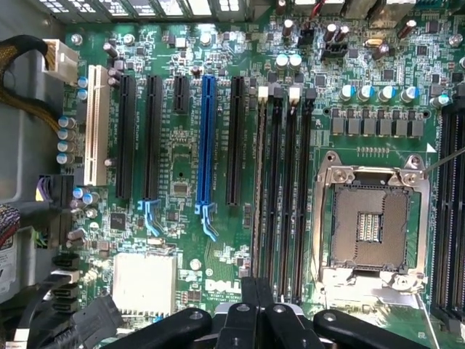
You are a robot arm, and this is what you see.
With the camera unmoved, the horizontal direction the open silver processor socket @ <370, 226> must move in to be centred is left.
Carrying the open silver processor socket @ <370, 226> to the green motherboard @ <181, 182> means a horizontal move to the left in the frame.
